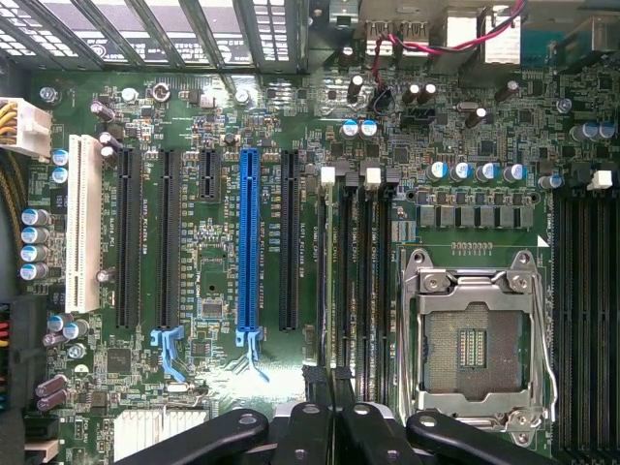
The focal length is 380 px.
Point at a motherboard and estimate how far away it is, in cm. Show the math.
Position in the image: (250, 230)
Edge pixels: (22, 269), (557, 261)
Apparent span = √((557 − 22)² + (269 − 261)²) = 535 px
Real span ≈ 27.7 cm
Depth = focal length × real span ÷ apparent span = 380 × 27.7 ÷ 535 = 19.7 cm
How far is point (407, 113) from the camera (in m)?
0.197
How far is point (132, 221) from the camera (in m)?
0.194
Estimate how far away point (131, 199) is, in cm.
19.3
